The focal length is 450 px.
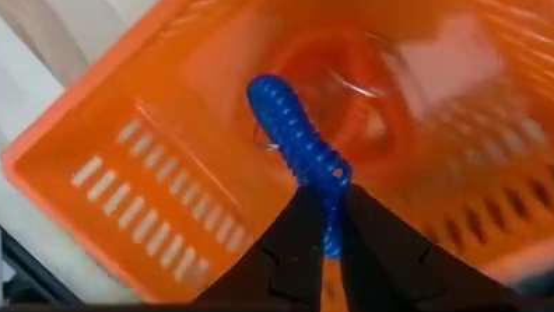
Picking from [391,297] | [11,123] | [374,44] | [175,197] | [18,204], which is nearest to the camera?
[391,297]

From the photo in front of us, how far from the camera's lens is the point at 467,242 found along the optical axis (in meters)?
0.136

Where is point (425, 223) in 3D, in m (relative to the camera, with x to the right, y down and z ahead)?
(0.050, 0.023, 0.154)

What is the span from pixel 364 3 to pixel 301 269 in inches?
4.17

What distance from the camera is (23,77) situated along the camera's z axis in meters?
0.194

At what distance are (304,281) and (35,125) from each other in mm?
101

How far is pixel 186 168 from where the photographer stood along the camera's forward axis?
0.191 metres

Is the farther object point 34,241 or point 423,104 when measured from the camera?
point 34,241

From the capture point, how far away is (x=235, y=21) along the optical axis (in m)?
0.160

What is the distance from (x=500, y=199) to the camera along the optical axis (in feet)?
0.454

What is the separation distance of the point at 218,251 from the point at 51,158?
0.074 m

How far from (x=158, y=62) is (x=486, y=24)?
0.363ft

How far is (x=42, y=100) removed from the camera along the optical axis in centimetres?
19.8

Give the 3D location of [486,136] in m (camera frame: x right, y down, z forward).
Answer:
(0.073, -0.007, 0.156)

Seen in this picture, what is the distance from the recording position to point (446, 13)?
0.468 ft

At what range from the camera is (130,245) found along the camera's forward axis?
0.162 meters

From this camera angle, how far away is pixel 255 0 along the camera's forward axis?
0.504 ft

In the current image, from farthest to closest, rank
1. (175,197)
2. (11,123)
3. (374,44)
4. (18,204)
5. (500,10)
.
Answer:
(18,204) → (11,123) → (175,197) → (374,44) → (500,10)

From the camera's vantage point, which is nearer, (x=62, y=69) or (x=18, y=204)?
(x=62, y=69)

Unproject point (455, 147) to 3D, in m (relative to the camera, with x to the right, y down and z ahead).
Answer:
(0.065, -0.003, 0.164)

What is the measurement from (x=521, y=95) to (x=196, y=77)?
116mm

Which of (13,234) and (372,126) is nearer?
(372,126)

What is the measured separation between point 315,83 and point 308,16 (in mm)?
24
